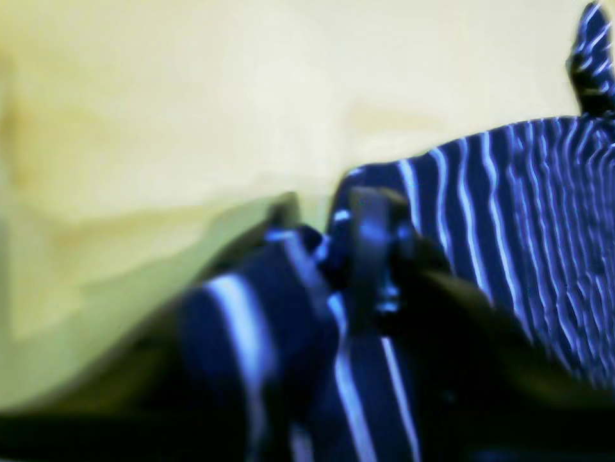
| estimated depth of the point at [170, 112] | 0.104 m |
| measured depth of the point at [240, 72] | 0.117 m |
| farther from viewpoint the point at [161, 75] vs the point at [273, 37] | the point at [273, 37] |
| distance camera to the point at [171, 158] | 0.104 m |
